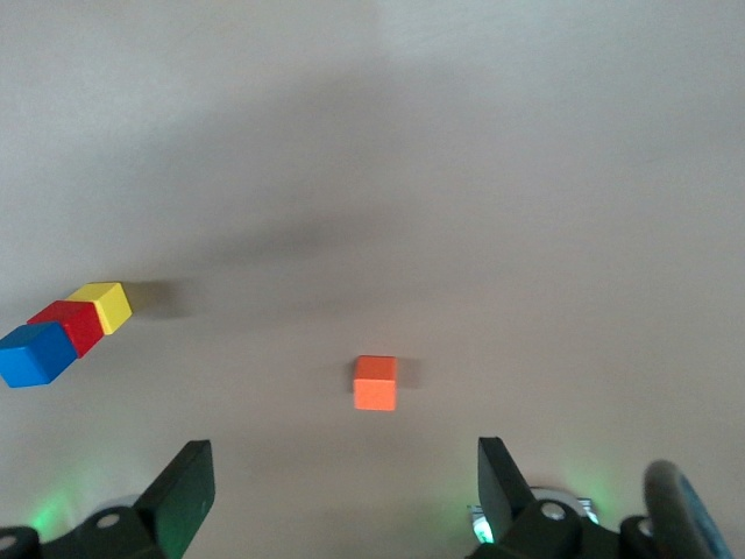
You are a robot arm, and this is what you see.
### What direction, left or right, puts the gripper in line with the blue block?
Options: left | right
left

### From the tips of the fingers, how far forward along the approach axis is the blue block?
Options: 11.6 in | 5.3 in | 2.5 in
11.6 in

### The orange-red cube @ (376, 372) — left of the gripper or not?
Options: Yes | No
No

